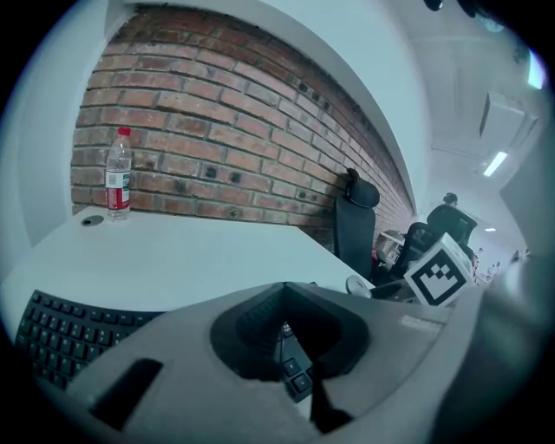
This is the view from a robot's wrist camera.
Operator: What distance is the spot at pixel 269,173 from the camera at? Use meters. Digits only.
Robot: 0.449
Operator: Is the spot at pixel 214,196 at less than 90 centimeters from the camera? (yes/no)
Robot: Yes.
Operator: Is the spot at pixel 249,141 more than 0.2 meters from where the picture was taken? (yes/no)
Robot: Yes.
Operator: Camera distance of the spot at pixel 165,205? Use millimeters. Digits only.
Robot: 319
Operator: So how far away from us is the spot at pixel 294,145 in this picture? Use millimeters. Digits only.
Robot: 450
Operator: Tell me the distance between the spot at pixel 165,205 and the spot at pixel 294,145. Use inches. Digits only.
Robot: 19.0
